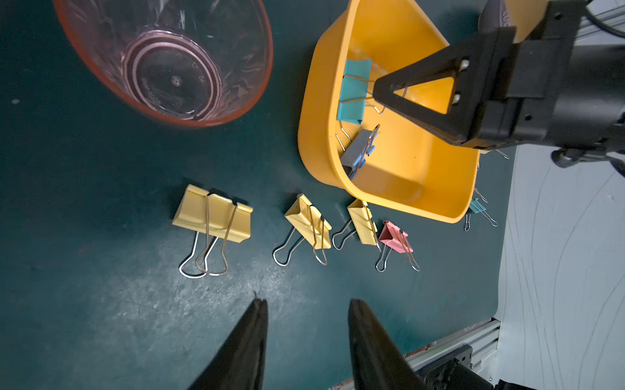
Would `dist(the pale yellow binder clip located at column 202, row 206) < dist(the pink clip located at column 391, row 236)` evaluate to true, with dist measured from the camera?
Yes.

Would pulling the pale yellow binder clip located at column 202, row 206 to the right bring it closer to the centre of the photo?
Yes.

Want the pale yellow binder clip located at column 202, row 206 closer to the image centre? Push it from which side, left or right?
Left.

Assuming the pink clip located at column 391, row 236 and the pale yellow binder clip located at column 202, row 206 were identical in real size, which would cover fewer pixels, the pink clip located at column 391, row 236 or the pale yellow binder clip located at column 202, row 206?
The pink clip.

